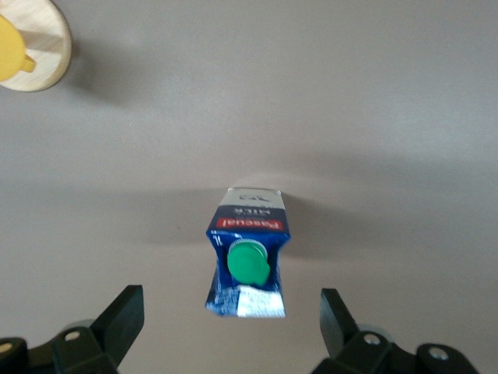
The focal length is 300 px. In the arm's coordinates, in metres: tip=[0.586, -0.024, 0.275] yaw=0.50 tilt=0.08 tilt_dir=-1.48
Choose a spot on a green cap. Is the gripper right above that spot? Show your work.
Green cap: at (247, 265)
Spot straight below the gripper: (241, 255)
Error right in the image: about 0.005 m
Error up in the image: about -0.007 m
Image right, in the arm's axes = (cos(yaw), sin(yaw)) = (cos(0.50), sin(0.50)) = (0.878, 0.479)
Image up, in the arm's axes = (-sin(yaw), cos(yaw)) = (-0.479, 0.878)
Move = error right * image right + error up * image up = 0.005 * (0.878, 0.479) + (-0.007) * (-0.479, 0.878) = (0.008, -0.004) m
Target = tip + move = (0.586, -0.024) + (0.008, -0.004) = (0.594, -0.028) m
Distance to move = sqrt(0.008^2 + (-0.004)^2) = 0.009 m
Lined up (within 0.02 m)? 0.009 < 0.02, so yes
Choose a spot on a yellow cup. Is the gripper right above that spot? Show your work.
Yellow cup: at (14, 60)
Spot straight below the gripper: (241, 255)
Error right in the image: about -0.218 m
Error up in the image: about 0.170 m
Image right, in the arm's axes = (cos(yaw), sin(yaw)) = (cos(0.50), sin(0.50)) = (0.878, 0.479)
Image up, in the arm's axes = (-sin(yaw), cos(yaw)) = (-0.479, 0.878)
Move = error right * image right + error up * image up = -0.218 * (0.878, 0.479) + 0.170 * (-0.479, 0.878) = (-0.273, 0.045) m
Target = tip + move = (0.586, -0.024) + (-0.273, 0.045) = (0.313, 0.021) m
Distance to move = sqrt((-0.273)^2 + 0.045^2) = 0.277 m
Lined up (within 0.02 m)? 0.277 >= 0.02, so no
